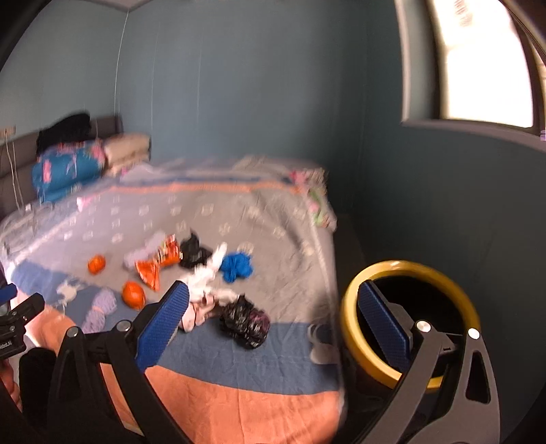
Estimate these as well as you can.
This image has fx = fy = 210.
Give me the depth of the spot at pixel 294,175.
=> 102.1cm
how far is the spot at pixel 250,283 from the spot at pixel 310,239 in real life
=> 22.0cm
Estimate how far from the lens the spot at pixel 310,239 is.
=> 56.6cm
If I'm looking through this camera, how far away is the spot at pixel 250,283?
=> 42.4cm
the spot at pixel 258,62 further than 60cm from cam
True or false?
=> true
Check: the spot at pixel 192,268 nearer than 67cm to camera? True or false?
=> true
